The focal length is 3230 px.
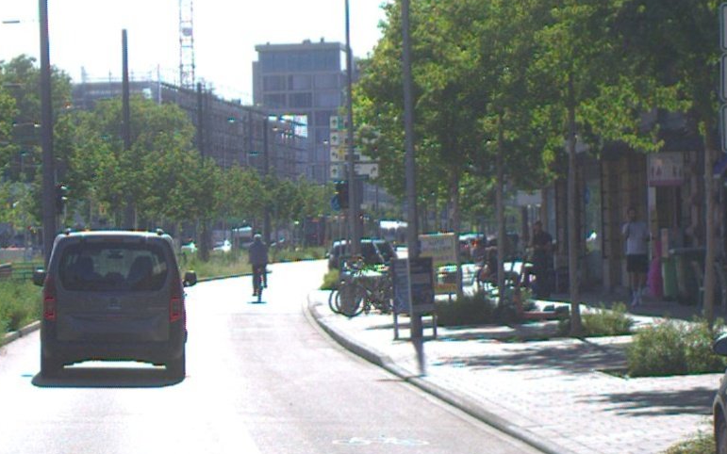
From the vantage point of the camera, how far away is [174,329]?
127ft

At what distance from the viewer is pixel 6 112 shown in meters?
57.1

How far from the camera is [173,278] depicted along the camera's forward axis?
38624mm

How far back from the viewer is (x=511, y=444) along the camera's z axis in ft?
85.2

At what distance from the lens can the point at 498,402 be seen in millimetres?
31615

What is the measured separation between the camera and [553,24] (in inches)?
1815
